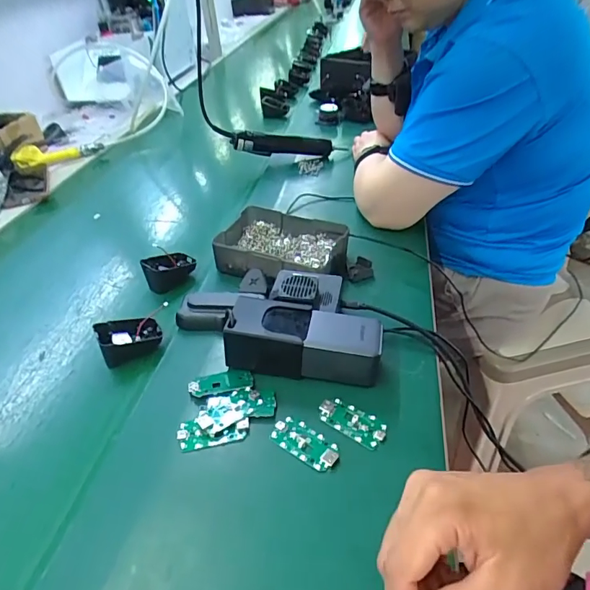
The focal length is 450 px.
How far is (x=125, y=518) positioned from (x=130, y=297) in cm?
30.6

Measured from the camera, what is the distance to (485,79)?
54.2 centimetres

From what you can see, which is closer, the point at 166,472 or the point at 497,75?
the point at 166,472

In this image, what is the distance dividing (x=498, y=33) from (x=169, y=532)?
633 millimetres

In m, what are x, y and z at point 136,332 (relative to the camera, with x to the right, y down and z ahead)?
(-0.182, 0.044, 0.518)

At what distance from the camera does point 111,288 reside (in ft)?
2.02

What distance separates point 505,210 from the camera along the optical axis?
2.186 feet

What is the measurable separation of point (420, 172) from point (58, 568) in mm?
573

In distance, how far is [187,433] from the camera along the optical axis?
16.30 inches

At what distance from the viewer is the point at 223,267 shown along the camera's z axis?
23.95 inches

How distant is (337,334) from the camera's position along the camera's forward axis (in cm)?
44.5

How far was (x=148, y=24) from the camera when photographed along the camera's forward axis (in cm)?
141.1

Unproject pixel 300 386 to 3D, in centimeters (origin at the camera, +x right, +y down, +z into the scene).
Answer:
(0.6, 9.4, 46.0)

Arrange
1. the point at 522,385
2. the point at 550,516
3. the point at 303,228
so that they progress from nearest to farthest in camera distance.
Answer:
1. the point at 550,516
2. the point at 303,228
3. the point at 522,385

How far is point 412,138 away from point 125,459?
51.3 cm

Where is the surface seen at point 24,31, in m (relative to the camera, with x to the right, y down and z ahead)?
(-0.730, -0.711, 1.216)

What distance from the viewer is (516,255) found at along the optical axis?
2.327 feet

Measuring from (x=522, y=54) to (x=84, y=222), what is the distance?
2.881 ft

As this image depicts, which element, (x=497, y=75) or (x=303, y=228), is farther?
(x=303, y=228)

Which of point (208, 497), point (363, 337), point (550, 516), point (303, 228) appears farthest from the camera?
point (303, 228)

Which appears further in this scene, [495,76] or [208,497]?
[495,76]

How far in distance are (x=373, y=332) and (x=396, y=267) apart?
18.4 centimetres

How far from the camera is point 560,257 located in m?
0.72
